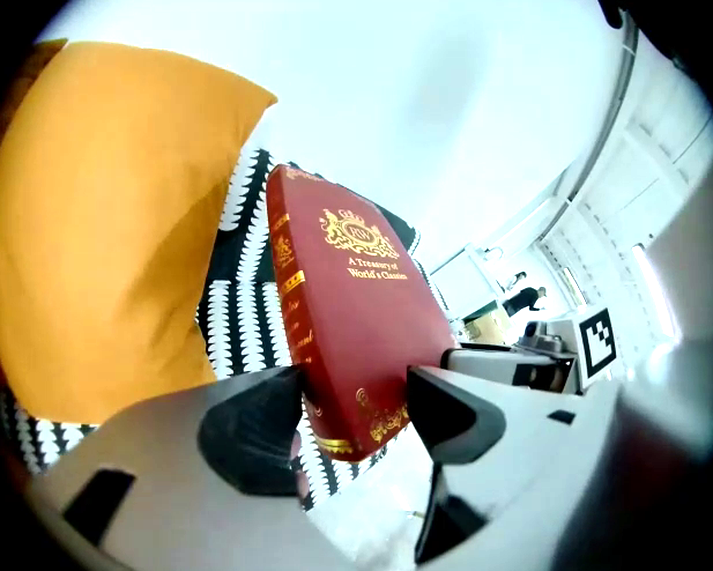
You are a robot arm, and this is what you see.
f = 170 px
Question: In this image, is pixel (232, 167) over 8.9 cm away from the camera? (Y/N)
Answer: Y.

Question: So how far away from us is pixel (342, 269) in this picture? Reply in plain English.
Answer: Around 11.2 cm.

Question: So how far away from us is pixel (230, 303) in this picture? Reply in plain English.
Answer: It's roughly 33.5 cm from the lens.

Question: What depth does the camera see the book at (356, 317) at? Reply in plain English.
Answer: About 10.1 cm.

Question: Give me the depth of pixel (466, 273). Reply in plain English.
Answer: It's about 126.1 cm away.

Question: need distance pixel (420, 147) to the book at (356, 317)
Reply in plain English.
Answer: It's about 53.4 cm.

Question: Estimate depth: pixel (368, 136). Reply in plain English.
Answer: I'd say 33.0 cm.

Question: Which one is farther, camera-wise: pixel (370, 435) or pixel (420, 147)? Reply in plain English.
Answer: That would be pixel (420, 147).

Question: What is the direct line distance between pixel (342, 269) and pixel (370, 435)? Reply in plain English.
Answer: ~9.4 cm

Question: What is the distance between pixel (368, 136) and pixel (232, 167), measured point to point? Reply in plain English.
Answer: It's about 31.0 cm.

